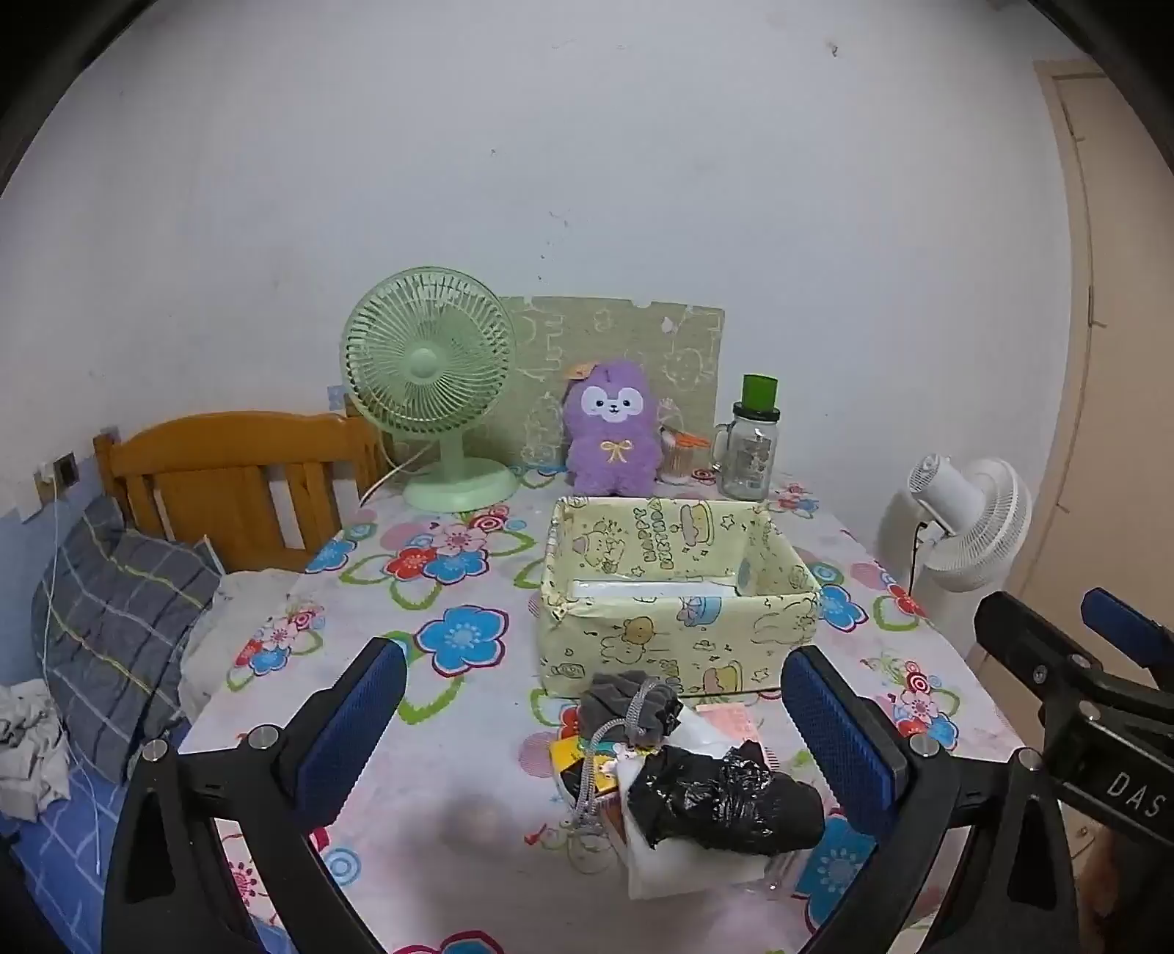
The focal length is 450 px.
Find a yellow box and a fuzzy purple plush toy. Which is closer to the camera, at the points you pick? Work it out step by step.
Yellow box: pixel (727, 643), depth: about 29.2 cm
Fuzzy purple plush toy: pixel (609, 412), depth: about 64.1 cm
Compare the depths: 29.2 < 64.1
Closer: yellow box
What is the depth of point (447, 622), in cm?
39.5
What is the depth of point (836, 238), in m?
0.609
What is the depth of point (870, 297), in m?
0.656
